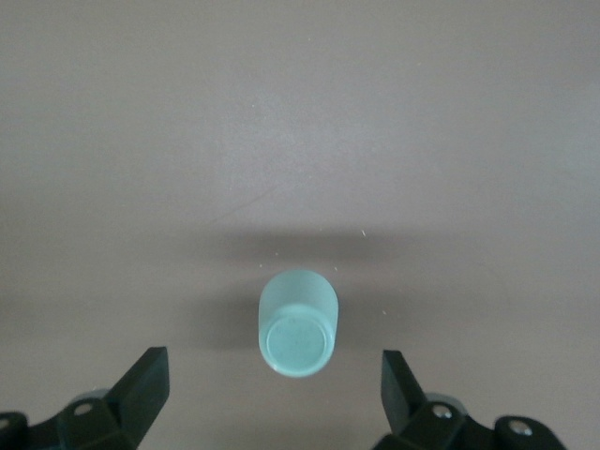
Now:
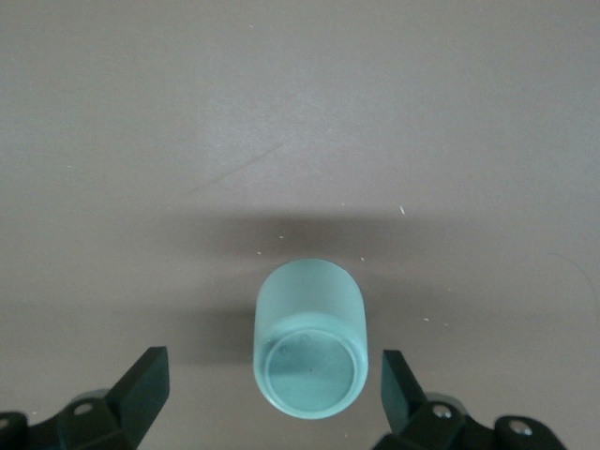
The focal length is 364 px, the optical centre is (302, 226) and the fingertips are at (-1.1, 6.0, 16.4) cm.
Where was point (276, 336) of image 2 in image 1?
[273, 319]
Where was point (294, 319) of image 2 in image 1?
[286, 308]
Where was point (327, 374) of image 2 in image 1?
[307, 345]
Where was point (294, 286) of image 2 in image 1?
[287, 287]
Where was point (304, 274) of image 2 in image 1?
[294, 279]
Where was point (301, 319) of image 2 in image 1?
[291, 309]
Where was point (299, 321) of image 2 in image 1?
[289, 310]
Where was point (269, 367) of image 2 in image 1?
[269, 340]
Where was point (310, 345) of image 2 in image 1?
[296, 326]
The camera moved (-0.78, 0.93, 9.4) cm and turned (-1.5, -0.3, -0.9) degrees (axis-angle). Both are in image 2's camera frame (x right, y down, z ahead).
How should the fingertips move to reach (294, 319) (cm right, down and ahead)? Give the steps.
Same point in image 1: (286, 308)
Lens distortion: small
Without the rotation = (286, 308) rotated by (1.5, 0.3, 0.9) degrees = (287, 298)
Shift in y = 298 − 319 = -21 px
Pixels from centre = 298 − 226 = 72 px
Depth = (focal length × move down − pixels from centre × move ahead) / shift = (364 × 0.93 − 72 × 9.4) / (-21) = (338.52 − 676.8) / (-21) = -338.28 / (-21) = 16.1 cm
Right of the camera = (x − centre x) × depth / focal length = (294 − 302) × 16.1 / 364 = -0.4 cm
Down from the camera = (y − centre y) × depth / focal length = (319 − 226) × 16.1 / 364 = 4.1 cm
From the fingertips = (right, down, depth) − fingertips = (-0.4, 4.1, 16.1) − (-1.1, 6.0, 16.4) = (0.7, -1.9, -0.3) cm
Between the fingers? no
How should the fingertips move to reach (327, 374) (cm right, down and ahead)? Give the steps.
Same point in image 1: (307, 345)
Lens distortion: small
Without the rotation = (307, 345) rotated by (1.5, 0.3, 0.9) degrees = (307, 335)
Shift in y = 335 − 374 = -39 px
Pixels from centre = 335 − 226 = 109 px
Depth = (focal length × move down − pixels from centre × move ahead) / shift = (364 × 0.93 − 109 × 9.4) / (-39) = (338.52 − 1024.6) / (-39) = -686.08 / (-39) = 17.6 cm
Right of the camera = (x − centre x) × depth / focal length = (327 − 302) × 17.6 / 364 = 1.2 cm
Down from the camera = (y − centre y) × depth / focal length = (374 − 226) × 17.6 / 364 = 7.2 cm
From the fingertips = (right, down, depth) − fingertips = (1.2, 7.2, 17.6) − (-1.1, 6.0, 16.4) = (2.3, 1.2, 1.2) cm
Between the fingers? maybe
